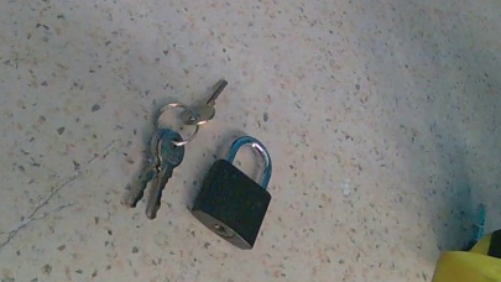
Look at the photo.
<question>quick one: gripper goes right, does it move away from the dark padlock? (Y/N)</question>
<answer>N</answer>
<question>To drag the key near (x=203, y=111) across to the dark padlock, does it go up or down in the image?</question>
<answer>down</answer>
